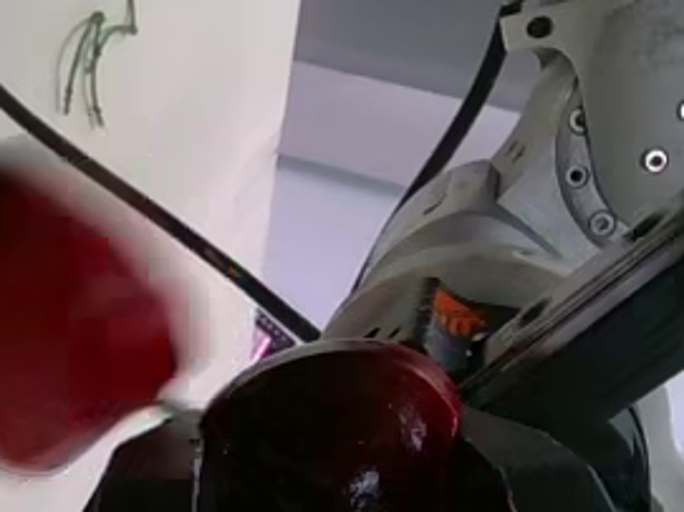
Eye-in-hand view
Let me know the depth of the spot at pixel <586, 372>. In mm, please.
118mm

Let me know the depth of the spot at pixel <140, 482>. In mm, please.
77mm

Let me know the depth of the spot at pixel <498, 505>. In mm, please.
77mm

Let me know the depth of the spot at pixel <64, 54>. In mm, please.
374mm

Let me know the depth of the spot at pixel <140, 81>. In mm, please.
448mm

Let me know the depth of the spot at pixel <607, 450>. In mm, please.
140mm

